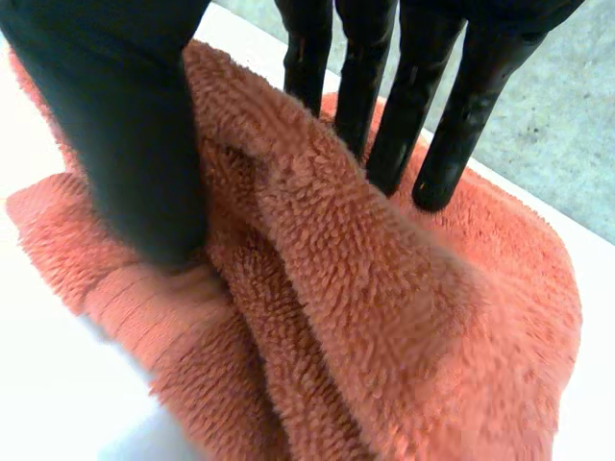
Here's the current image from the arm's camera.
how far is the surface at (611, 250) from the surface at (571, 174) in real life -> 11.2 centimeters
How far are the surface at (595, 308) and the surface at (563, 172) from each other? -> 29.6 centimeters
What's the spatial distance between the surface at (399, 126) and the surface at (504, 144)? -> 50.9 centimeters
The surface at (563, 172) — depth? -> 52.1 centimeters
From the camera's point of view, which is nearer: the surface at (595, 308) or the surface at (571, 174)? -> The surface at (595, 308)
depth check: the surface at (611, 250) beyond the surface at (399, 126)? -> Yes
